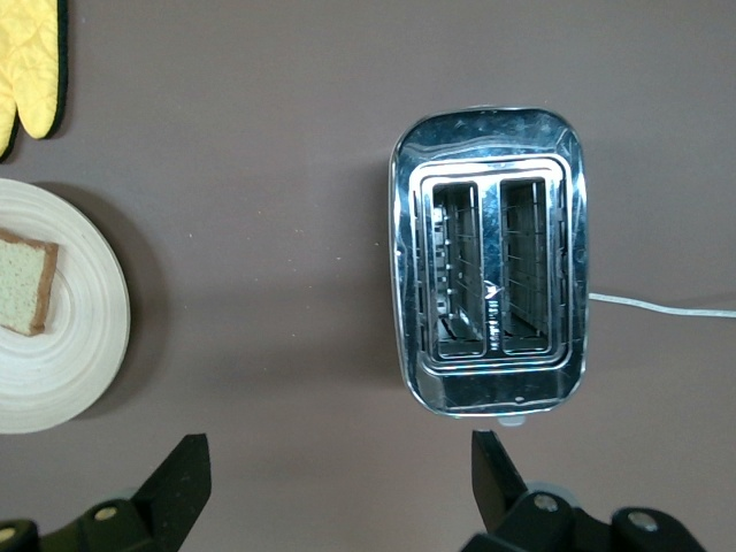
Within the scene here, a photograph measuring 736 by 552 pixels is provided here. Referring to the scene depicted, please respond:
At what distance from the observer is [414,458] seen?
1.841 feet

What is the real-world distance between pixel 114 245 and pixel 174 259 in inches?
3.06

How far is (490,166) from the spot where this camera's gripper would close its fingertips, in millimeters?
246

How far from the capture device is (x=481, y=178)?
13.34 inches

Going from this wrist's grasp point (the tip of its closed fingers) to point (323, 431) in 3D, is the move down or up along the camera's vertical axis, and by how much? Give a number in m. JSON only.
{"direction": "down", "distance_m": 0.135}

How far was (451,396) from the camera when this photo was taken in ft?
1.200

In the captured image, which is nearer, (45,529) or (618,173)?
(618,173)

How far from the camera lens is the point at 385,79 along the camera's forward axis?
50.6 centimetres

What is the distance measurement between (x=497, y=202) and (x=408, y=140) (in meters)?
0.083

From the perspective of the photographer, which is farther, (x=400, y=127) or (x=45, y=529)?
(x=45, y=529)

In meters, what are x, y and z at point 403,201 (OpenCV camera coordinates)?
(0.025, -0.059, 0.347)

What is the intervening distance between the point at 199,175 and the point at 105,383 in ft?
0.893

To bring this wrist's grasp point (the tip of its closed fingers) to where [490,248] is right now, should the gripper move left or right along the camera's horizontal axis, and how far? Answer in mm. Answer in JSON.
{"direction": "right", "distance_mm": 104}

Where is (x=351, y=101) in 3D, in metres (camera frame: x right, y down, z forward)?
(-0.022, -0.202, 0.510)

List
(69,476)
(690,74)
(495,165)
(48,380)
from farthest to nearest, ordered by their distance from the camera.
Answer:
(69,476)
(48,380)
(690,74)
(495,165)

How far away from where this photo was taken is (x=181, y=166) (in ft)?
1.730

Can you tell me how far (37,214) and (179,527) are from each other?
20.89 inches

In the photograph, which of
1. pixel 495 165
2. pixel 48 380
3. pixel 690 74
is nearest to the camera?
pixel 495 165

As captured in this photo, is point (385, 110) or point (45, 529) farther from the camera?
point (45, 529)

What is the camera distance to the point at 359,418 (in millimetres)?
557

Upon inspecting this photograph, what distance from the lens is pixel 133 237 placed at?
0.542 m

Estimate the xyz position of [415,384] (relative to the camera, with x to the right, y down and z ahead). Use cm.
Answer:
(3.7, 8.8, 36.7)

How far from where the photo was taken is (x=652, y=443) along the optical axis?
546 millimetres

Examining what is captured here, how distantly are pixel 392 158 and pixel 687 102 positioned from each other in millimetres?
384

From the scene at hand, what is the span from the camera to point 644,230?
51.4 cm

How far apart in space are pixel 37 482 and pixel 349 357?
1.490ft

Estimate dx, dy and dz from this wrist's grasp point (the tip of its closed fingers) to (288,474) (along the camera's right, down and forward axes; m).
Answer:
(-0.096, 0.193, 0.406)
